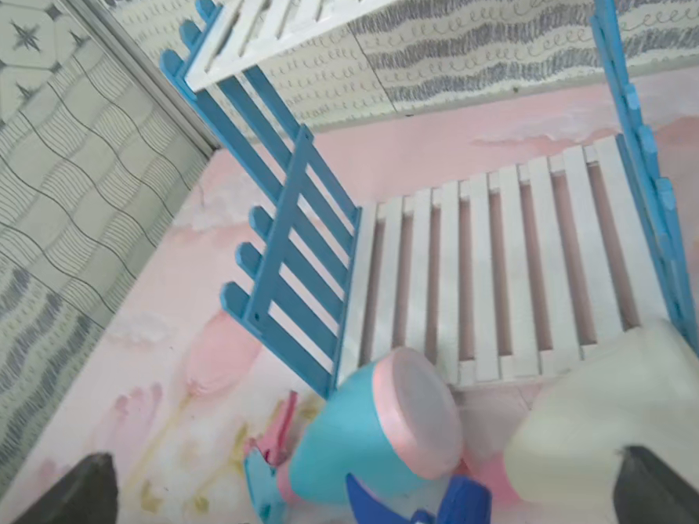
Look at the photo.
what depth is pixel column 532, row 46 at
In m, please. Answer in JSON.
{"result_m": 0.584}
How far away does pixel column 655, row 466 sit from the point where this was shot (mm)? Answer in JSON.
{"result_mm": 90}
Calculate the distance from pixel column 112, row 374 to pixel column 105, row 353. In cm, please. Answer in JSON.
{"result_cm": 4.7}
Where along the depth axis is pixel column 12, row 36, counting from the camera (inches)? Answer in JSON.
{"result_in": 27.5}
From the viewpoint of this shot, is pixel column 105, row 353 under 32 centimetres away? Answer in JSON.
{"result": false}
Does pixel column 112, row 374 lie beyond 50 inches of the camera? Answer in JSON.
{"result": false}
